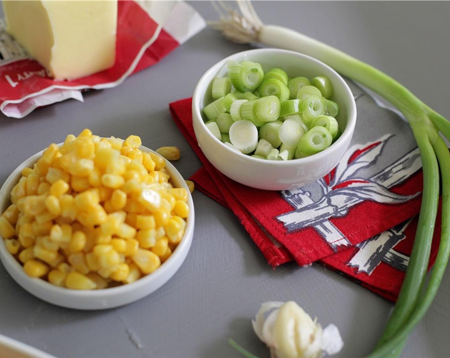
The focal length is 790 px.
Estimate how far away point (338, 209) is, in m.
0.444
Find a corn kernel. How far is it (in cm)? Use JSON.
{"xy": [79, 281], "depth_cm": 38.2}
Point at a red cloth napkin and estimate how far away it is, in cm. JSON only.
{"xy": [329, 213], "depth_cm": 44.1}
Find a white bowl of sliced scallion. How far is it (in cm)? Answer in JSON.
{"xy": [273, 117], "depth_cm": 43.8}
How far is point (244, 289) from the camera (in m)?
0.412
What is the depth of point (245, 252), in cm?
42.7
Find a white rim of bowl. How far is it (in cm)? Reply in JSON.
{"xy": [290, 161], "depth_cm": 41.7}
